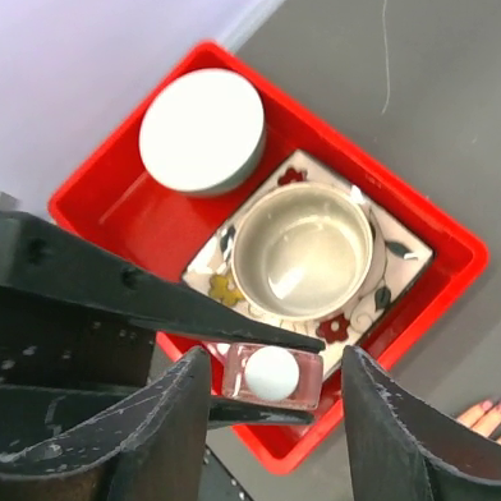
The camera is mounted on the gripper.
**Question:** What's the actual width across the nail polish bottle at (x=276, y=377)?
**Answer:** 20 millimeters

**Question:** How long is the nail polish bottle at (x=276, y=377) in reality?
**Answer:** 36 millimeters

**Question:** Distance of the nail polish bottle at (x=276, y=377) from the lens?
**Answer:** 174 millimeters

